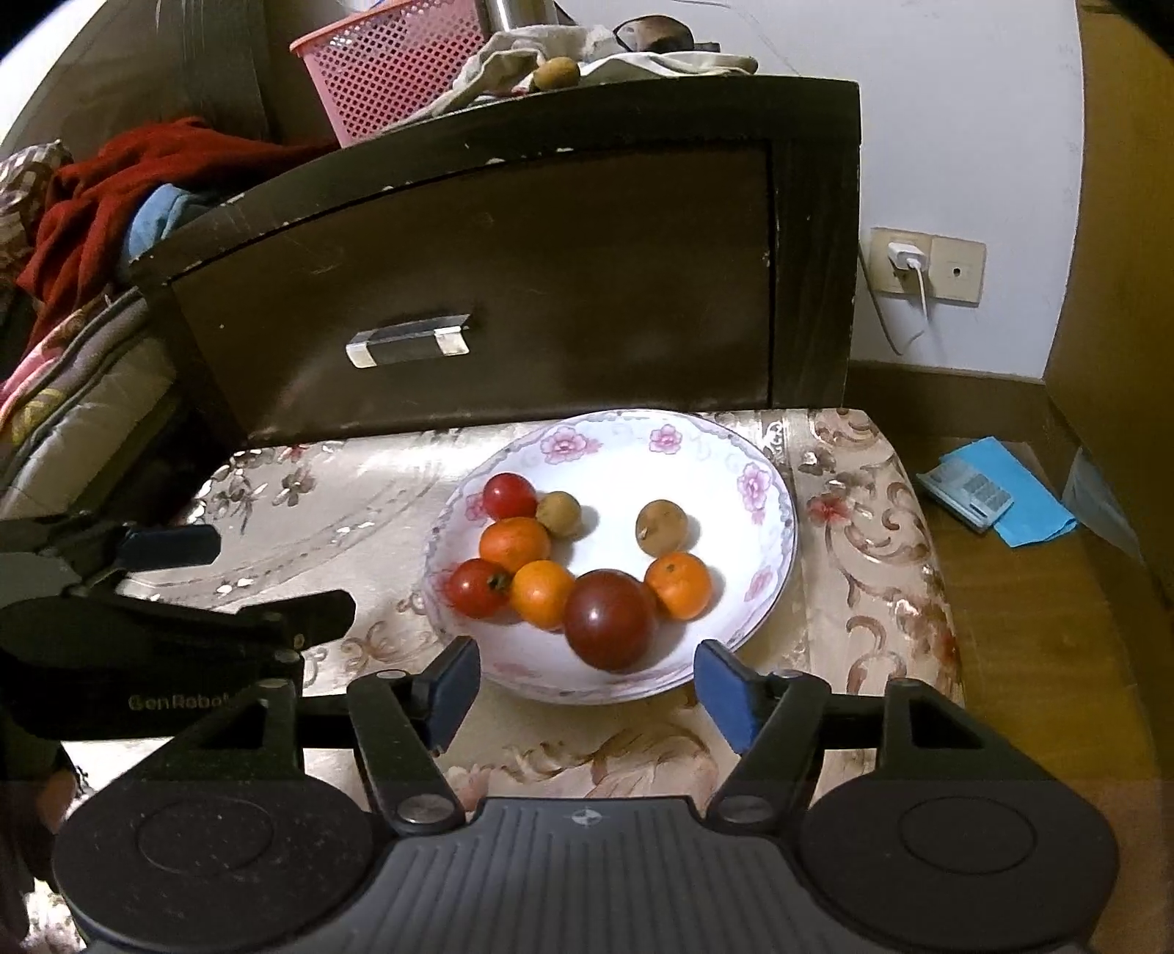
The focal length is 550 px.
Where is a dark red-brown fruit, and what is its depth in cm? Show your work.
Location: (609, 617)
Edge pixels: (592, 666), (626, 573)
Size in the image = √((626 - 592)² + (666 - 573)²) = 99 px
Actual size ≈ 4.0 cm
Distance = focal length × actual size / size in the image = 550 × 4.0 / 99 = 22.2 cm
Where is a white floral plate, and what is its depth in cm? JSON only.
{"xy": [617, 461], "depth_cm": 31.6}
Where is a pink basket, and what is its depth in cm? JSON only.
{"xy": [393, 71], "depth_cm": 36.0}
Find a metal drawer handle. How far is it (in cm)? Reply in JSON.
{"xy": [422, 339], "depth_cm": 31.6}
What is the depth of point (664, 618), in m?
0.237
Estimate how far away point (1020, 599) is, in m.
0.497
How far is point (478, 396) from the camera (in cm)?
36.3
